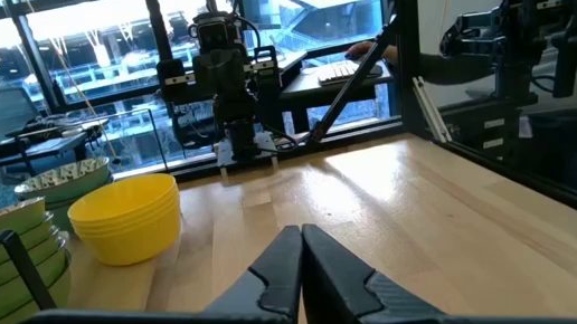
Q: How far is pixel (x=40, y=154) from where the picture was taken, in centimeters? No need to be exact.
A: Estimated at 176 cm.
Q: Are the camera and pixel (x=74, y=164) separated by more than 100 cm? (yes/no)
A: no
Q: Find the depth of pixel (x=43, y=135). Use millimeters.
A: 2087 mm, roughly.
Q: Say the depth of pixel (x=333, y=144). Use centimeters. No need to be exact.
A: Around 79 cm.
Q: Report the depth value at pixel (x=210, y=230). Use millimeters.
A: Looks like 531 mm.
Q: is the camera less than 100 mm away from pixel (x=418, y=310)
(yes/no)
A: yes
